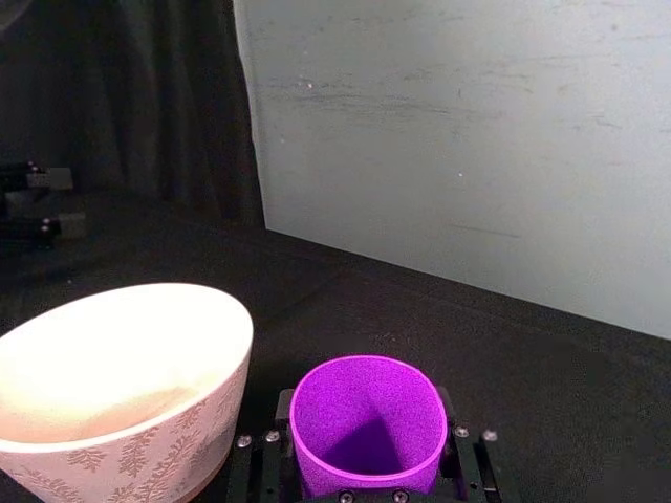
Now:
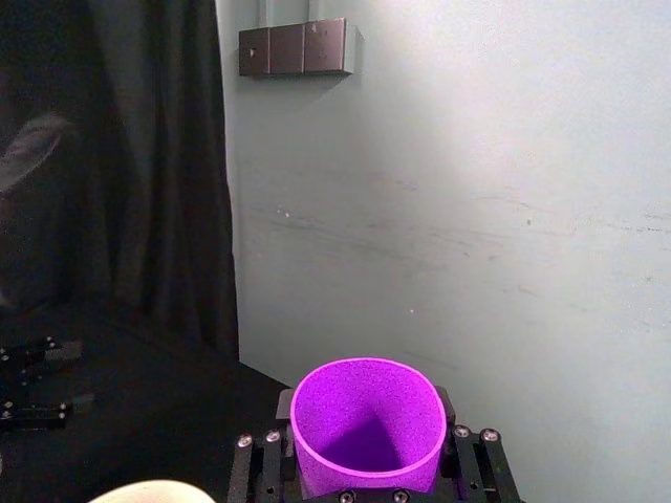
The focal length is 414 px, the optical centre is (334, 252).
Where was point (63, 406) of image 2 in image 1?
[47, 220]
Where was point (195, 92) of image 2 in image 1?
out of view
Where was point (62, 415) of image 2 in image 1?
[45, 228]
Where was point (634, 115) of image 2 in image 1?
out of view
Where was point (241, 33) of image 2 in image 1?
out of view
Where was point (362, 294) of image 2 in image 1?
[401, 165]
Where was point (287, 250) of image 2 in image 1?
[313, 129]
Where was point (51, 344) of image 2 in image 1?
[34, 168]
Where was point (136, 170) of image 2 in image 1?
[136, 43]
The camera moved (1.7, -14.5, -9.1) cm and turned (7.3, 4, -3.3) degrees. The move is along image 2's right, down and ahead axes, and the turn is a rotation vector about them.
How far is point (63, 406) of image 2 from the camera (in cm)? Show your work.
In image 1: (47, 220)
Lens distortion: small
With the camera's turn undone = (47, 220) rotated by (-7.3, -4, 3.3) degrees = (4, 254)
Shift in y = 254 - 406 = -152 px
Pixels from centre = 254 - 252 = 2 px
Depth = (focal length * move down - pixels from centre * move ahead) / shift = (414 * (-14.5) - 2 * (-9.1)) / (-152) = (-6003 - (-18.2)) / (-152) = -5984.8 / (-152) = 39.4 cm
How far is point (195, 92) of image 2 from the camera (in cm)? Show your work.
In image 1: out of view, so can't triangulate
Depth by eye ≈ 91.7 cm
